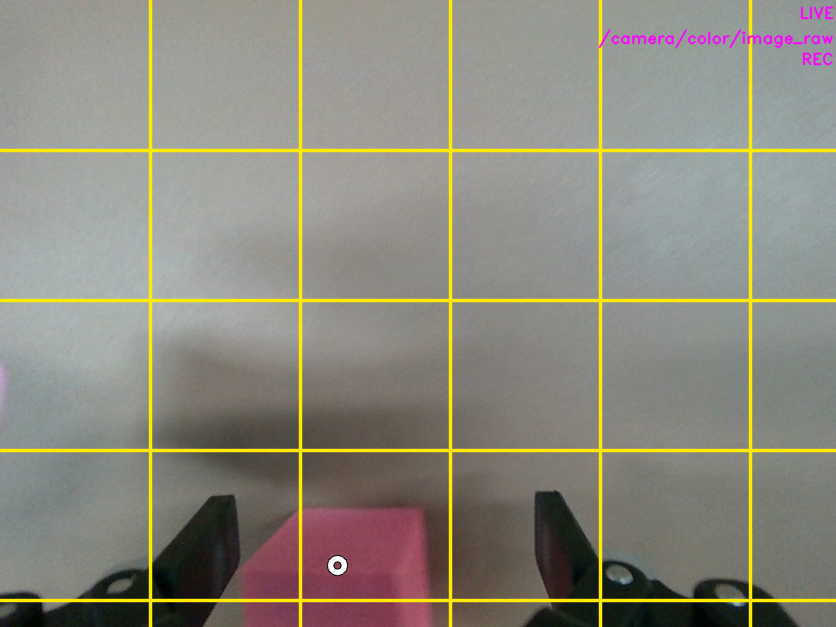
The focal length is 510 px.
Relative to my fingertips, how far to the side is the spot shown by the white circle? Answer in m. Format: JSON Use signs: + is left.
{"left_m": 0.016}

